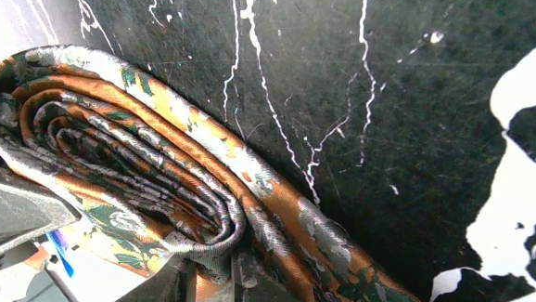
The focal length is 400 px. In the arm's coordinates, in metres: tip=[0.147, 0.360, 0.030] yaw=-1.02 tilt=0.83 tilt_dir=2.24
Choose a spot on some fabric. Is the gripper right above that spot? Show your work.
Fabric: pixel (90, 128)
Going straight down, the gripper lands at: (244, 224)
Error right in the picture ≈ -0.057 m
Error up in the picture ≈ 0.027 m
Picture right, in the arm's axes = (cos(yaw), sin(yaw)) = (cos(-1.02), sin(-1.02)) = (0.523, -0.852)
Picture up, in the arm's axes = (-sin(yaw), cos(yaw)) = (0.852, 0.523)
Move = error right × picture right + error up × picture up = -0.057 × (0.523, -0.852) + 0.027 × (0.852, 0.523) = (-0.007, 0.063) m
New position = tip + move = (0.147, 0.360) + (-0.007, 0.063) = (0.140, 0.423) m
Length of the move = √((-0.007)² + 0.063²) = 0.063 m
Lined up (within 0.02 m)? 0.063 ≥ 0.02, so no
